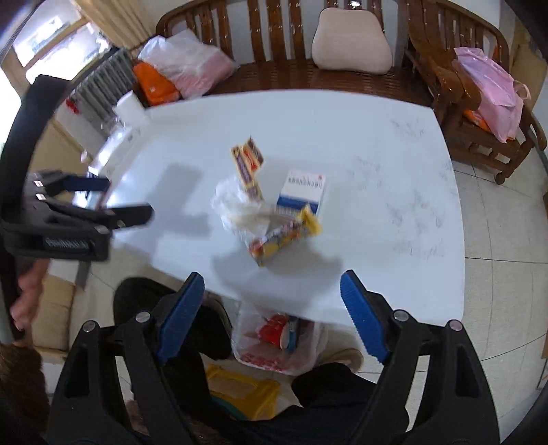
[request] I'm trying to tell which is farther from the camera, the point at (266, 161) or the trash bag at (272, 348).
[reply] trash bag at (272, 348)
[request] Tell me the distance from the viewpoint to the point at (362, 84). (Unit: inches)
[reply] 30.1
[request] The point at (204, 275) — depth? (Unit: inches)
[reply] 11.8
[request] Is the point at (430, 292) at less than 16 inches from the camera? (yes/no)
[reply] Yes.
